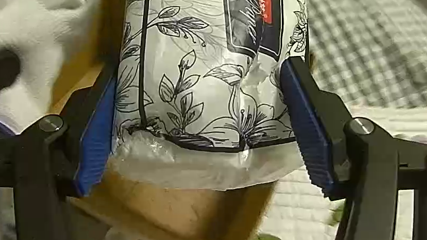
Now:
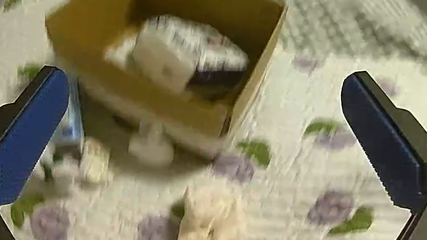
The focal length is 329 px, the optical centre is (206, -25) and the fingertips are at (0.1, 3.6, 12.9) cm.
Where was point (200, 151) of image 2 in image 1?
out of view
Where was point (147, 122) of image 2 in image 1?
[117, 231]
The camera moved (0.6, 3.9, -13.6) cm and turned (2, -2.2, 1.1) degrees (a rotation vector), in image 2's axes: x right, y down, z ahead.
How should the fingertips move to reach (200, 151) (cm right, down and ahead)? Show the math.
Same point in image 1: out of view, so can't triangulate
Depth ≈ 30.1 cm
Right of the camera ≈ -0.6 cm
Down from the camera ≈ 18.0 cm
Offset = (right, down, depth) − fingertips = (-0.6, 18.0, 30.1) − (0.1, 3.6, 12.9) = (-0.7, 14.4, 17.2) cm
Between the fingers? no
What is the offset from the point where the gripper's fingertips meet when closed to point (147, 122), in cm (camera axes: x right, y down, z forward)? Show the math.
Same point in image 1: (117, 231)
Lens distortion: too large to triangulate
Depth ≈ 30.3 cm
Right of the camera ≈ -6.0 cm
Down from the camera ≈ 14.8 cm
Offset = (right, down, depth) − fingertips = (-6.0, 14.8, 30.3) − (0.1, 3.6, 12.9) = (-6.1, 11.2, 17.4) cm
Between the fingers? no
